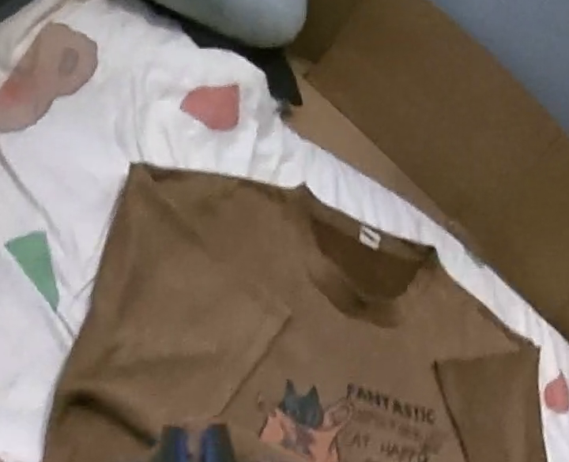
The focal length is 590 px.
**Tell me the distance from the camera to the point at (125, 208).**
approx. 475 millimetres

**Tell me the distance from the camera to the point at (354, 269).**
approx. 609 millimetres

**Tell me the distance from the camera to the point at (39, 51).**
approx. 507 millimetres

**Tell me the distance from the camera to the point at (550, 451).**
approx. 632 millimetres

**Tell me the distance from the camera to the point at (389, 161).**
approx. 812 millimetres

**Tell me the distance from the camera to the point at (390, 247).**
approx. 647 millimetres

**How far into the scene is the point at (347, 364), counting from the camera?**
approx. 553 millimetres

